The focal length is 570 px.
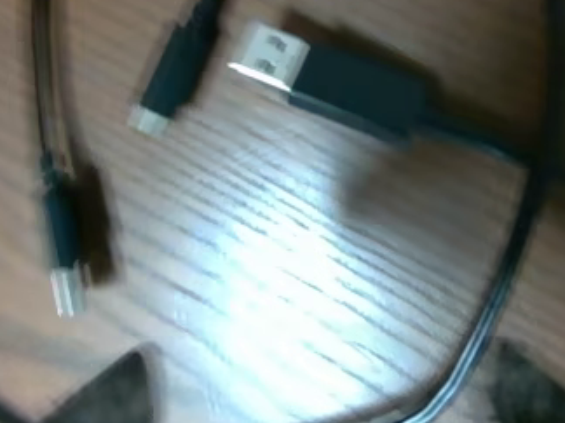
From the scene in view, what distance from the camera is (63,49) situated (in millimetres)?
151

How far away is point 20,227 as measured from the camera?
0.558ft

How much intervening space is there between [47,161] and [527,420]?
131 mm

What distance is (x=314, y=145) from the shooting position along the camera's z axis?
0.134m

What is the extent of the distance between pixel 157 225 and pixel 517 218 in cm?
9.1

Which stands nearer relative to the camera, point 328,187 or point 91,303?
point 328,187

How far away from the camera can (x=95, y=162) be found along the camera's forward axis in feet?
0.511

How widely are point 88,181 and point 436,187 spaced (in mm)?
94

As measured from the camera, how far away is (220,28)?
135 mm

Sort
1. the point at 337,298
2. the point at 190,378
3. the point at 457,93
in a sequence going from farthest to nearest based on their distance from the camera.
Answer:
the point at 190,378 > the point at 337,298 > the point at 457,93

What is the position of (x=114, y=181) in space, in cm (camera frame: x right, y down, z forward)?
(-4.5, -0.8, 15.5)

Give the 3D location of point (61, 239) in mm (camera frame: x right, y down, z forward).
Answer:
(-58, 7, 151)

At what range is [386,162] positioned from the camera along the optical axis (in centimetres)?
12.9

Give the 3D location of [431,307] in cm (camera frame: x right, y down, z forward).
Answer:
(3.6, 2.3, 13.3)

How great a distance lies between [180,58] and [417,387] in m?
0.098

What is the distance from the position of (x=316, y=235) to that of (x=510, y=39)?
0.062 metres

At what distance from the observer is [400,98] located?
11.6 cm

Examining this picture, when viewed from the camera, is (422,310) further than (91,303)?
No

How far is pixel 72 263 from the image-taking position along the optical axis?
0.501 ft

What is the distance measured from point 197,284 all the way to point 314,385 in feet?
0.134

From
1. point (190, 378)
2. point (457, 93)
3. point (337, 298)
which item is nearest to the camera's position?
point (457, 93)

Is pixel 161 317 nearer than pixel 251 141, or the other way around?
pixel 251 141

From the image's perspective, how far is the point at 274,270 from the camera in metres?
0.145
